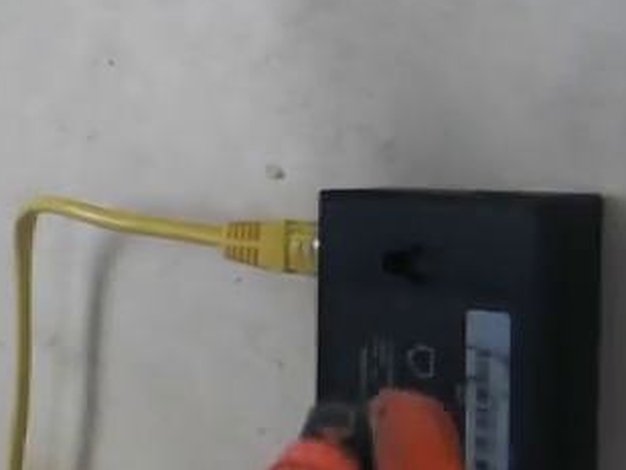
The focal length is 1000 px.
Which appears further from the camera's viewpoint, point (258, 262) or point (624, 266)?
point (258, 262)

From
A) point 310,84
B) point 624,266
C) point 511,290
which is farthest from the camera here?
point 310,84

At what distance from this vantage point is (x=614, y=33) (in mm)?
187

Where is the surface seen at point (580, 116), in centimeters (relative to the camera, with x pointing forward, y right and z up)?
(19.2, 5.2, 2.3)

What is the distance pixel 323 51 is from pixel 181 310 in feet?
0.278

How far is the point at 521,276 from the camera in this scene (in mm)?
163

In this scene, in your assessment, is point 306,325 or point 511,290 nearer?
point 511,290

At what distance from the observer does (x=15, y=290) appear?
0.331 metres

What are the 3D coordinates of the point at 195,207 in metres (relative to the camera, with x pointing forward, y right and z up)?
(0.270, -0.031, 0.007)

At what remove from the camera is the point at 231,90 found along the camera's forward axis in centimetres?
25.8

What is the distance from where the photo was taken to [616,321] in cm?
19.0

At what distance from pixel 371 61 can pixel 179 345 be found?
100 millimetres

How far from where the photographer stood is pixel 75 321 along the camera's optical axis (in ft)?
1.016

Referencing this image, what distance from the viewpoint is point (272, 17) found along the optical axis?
247 mm

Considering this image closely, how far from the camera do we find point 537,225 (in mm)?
161

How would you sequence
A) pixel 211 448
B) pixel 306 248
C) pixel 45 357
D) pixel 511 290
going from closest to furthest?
1. pixel 511 290
2. pixel 306 248
3. pixel 211 448
4. pixel 45 357

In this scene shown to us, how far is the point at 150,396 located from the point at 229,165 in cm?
7.3

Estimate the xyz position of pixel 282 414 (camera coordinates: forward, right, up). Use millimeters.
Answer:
(253, -7, -45)

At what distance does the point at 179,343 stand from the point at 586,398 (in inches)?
5.11

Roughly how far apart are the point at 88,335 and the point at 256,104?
9.7 cm

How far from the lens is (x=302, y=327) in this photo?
24.6 centimetres

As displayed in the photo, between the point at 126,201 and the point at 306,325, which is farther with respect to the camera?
the point at 126,201

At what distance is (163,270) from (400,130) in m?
0.091
